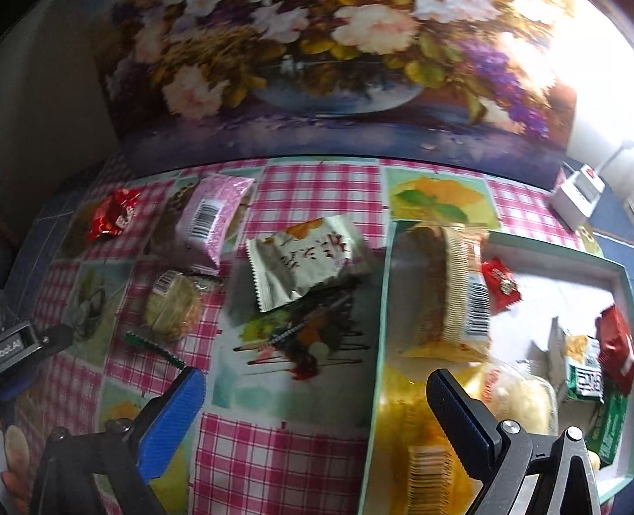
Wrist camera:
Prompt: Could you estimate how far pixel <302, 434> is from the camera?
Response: 14.3 centimetres

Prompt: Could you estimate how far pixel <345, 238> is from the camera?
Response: 19.4 centimetres

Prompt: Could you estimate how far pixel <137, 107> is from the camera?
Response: 24.6 centimetres

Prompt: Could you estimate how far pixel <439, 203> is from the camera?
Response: 23.0 centimetres

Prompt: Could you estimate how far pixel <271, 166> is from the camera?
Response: 28.0 centimetres

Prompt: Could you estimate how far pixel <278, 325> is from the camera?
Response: 18.5 centimetres

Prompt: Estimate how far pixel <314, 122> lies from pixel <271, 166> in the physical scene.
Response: 6.7 centimetres

